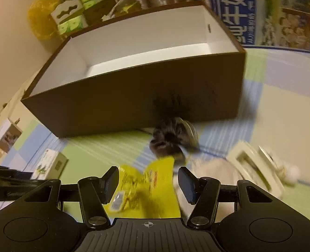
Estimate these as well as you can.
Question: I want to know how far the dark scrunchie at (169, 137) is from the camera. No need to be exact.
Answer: 227 millimeters

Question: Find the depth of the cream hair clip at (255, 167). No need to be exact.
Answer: 177 millimeters

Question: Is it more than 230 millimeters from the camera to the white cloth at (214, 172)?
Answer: No

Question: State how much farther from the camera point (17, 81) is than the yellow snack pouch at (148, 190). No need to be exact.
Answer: 989 millimeters

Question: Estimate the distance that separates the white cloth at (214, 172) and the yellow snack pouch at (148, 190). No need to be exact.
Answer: 78 millimeters

